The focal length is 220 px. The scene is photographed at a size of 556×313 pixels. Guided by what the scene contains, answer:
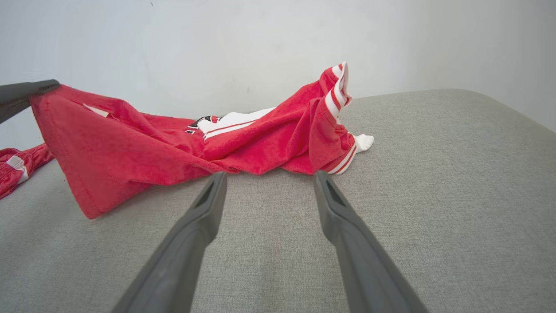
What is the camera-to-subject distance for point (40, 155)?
42.1 centimetres

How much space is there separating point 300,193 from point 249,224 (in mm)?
64

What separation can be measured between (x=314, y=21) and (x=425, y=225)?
517mm

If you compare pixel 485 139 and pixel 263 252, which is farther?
pixel 485 139

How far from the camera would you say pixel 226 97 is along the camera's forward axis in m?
0.643

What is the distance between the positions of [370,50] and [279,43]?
0.742 ft

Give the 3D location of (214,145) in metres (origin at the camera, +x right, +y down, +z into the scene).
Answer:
(-0.079, -0.013, 0.274)

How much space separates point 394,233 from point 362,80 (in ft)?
1.651

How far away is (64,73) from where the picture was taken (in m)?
0.634

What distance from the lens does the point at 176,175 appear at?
0.893 ft

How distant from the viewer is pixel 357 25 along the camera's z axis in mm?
529

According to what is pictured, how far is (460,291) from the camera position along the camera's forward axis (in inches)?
5.59

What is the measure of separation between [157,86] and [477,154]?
734mm

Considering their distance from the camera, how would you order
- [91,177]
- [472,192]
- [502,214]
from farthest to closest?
1. [91,177]
2. [472,192]
3. [502,214]

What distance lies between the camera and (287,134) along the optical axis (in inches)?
9.87

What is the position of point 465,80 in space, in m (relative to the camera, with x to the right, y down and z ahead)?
(0.494, -0.202, 0.567)

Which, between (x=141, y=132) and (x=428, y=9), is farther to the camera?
(x=428, y=9)

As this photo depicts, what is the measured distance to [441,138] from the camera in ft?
0.910

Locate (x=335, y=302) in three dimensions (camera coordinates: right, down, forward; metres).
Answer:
(0.043, 0.109, 0.153)

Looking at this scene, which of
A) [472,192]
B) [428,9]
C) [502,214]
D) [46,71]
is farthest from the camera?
[46,71]

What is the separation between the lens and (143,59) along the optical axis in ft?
1.979

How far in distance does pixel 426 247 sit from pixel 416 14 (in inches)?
21.99

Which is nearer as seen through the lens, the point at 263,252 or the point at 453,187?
the point at 263,252
